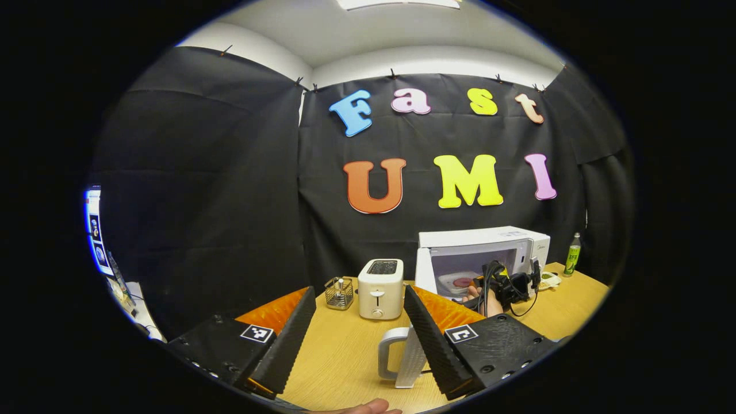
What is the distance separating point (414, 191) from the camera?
81.8 cm

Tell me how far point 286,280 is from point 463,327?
882mm

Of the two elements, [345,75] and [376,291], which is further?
[345,75]

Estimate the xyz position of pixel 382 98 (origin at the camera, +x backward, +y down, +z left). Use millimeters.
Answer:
(-856, -714, -95)

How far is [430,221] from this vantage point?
2.612 ft

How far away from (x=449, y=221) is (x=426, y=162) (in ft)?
1.080

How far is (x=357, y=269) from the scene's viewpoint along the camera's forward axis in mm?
858

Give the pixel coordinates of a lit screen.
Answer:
(92, 227)

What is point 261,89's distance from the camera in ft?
2.099

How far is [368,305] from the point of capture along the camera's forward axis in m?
0.419

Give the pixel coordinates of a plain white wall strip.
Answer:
(437, 57)

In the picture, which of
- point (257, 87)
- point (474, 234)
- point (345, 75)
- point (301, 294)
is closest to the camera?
point (301, 294)

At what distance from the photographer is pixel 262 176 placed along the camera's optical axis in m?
0.712

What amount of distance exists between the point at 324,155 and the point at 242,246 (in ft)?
2.072

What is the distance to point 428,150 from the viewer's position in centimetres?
81.2

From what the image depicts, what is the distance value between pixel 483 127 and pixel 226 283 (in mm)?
1466

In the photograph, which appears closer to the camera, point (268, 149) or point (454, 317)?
point (454, 317)

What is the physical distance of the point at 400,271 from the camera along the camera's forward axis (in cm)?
46.5

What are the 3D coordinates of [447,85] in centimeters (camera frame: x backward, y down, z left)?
(-76.8, -83.7, -48.8)
